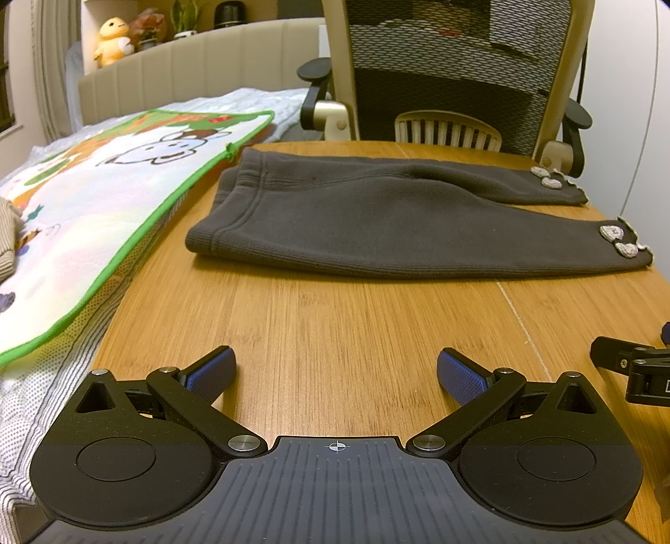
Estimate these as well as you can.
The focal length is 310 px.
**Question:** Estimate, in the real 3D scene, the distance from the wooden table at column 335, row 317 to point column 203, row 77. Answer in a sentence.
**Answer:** The straight-line distance between the wooden table at column 335, row 317 and point column 203, row 77 is 140.0cm.

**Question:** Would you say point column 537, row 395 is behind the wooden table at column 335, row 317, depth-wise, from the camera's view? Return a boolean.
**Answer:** False

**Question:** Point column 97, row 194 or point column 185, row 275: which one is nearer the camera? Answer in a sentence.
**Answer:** Between point column 97, row 194 and point column 185, row 275, the one more in the foreground is point column 185, row 275.

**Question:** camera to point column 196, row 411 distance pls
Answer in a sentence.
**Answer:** Looking through the camera, point column 196, row 411 is about 7.1cm away.

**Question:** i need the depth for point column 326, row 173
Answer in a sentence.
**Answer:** From the viewpoint of this photo, point column 326, row 173 is 28.2cm away.

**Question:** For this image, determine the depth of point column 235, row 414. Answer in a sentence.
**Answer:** The z-distance from the camera to point column 235, row 414 is 12.8cm.

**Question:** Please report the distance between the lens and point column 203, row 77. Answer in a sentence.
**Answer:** The estimated depth of point column 203, row 77 from the camera is 107.8cm.

